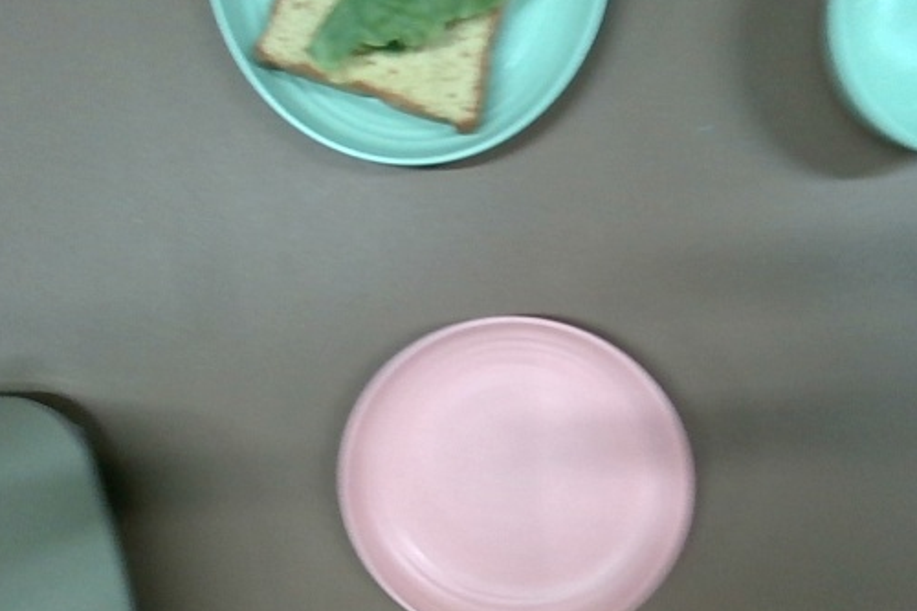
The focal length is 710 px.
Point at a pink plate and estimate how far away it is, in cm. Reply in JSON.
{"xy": [516, 461], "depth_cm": 42.3}
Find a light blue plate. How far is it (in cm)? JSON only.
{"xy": [552, 21], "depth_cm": 35.8}
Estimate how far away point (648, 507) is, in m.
0.418
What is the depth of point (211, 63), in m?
0.380
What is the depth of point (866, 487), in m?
0.420
